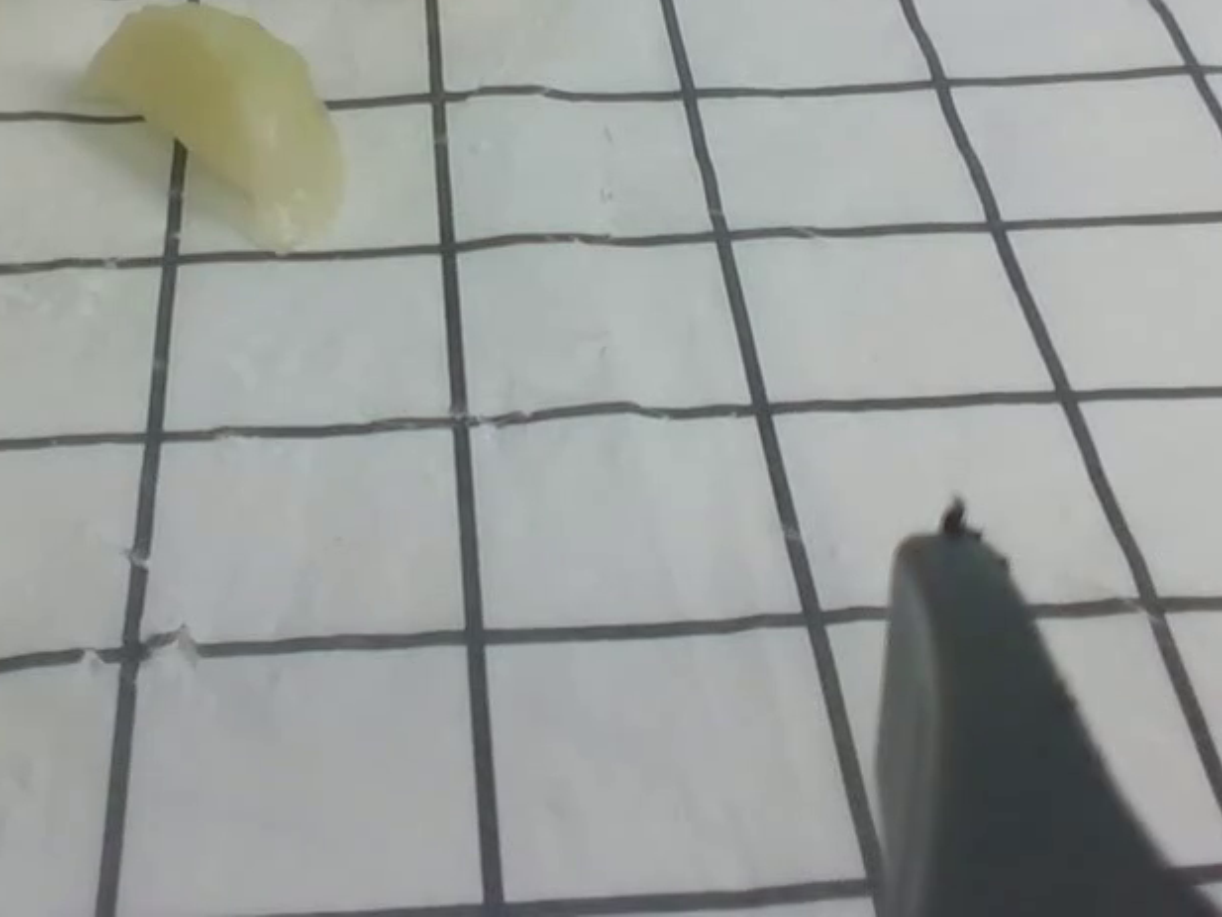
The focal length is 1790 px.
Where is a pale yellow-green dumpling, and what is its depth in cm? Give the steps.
Location: (193, 62)
Edge pixels: (130, 15), (339, 200)
Size in pixels = sqrt((339 - 130)**2 + (200 - 15)**2) = 279 px
Real size ~ 5.1 cm
Depth = focal length * real size / size in pixels = 1790 * 5.1 / 279 = 32.7 cm
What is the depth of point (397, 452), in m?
0.280
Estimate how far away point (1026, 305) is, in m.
0.301
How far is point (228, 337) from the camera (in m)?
0.299
